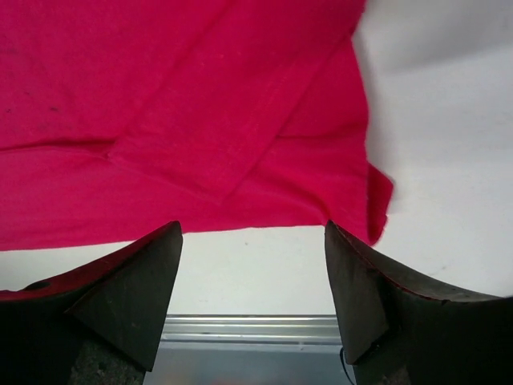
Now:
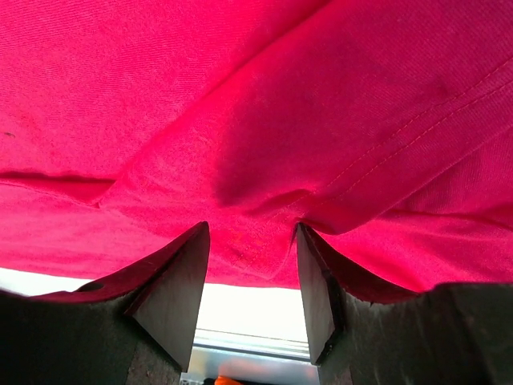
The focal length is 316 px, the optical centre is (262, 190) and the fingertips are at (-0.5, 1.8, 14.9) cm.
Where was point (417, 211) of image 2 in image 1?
[292, 135]
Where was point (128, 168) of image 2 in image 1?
[130, 122]
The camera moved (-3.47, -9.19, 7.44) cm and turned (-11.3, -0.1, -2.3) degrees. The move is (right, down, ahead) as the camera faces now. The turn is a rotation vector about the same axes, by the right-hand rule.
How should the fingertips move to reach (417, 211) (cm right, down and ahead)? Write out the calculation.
Match in image 1: (292, 135)
Lens distortion: small
Without the rotation = (292, 135) rotated by (11.3, 0.1, 2.3) degrees = (298, 69)
Shift in y = 69 - 211 = -142 px
Pixels from centre = 69 - 190 = -121 px
Depth = (focal length * move down - pixels from centre * move ahead) / shift = (316 * (-9.19) - (-121) * 7.44) / (-142) = (-2904.04 - (-900.24)) / (-142) = -2003.8 / (-142) = 14.1 cm
Right of the camera = (x - centre x) * depth / focal length = (417 - 262) * 14.1 / 316 = 6.9 cm
Down from the camera = (y - centre y) * depth / focal length = (211 - 190) * 14.1 / 316 = 0.9 cm
From the fingertips = (right, down, depth) - fingertips = (6.9, 0.9, 14.1) - (-0.5, 1.8, 14.9) = (7.4, -0.9, -0.8) cm
Would closing now pinch that exact spot? no
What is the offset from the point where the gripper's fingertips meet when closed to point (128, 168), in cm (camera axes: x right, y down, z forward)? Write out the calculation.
Match in image 1: (130, 122)
Lens distortion: small
Without the rotation = (130, 122) rotated by (11.3, 0.1, 2.3) degrees = (126, 47)
Shift in y = 47 - 168 = -121 px
Pixels from centre = 47 - 190 = -143 px
Depth = (focal length * move down - pixels from centre * move ahead) / shift = (316 * (-9.19) - (-143) * 7.44) / (-121) = (-2904.04 - (-1063.92)) / (-121) = -1840.12 / (-121) = 15.2 cm
Right of the camera = (x - centre x) * depth / focal length = (128 - 262) * 15.2 / 316 = -6.4 cm
Down from the camera = (y - centre y) * depth / focal length = (168 - 190) * 15.2 / 316 = -1.1 cm
From the fingertips = (right, down, depth) - fingertips = (-6.4, -1.1, 15.2) - (-0.5, 1.8, 14.9) = (-5.9, -2.9, 0.3) cm
Would closing now pinch that exact spot? no
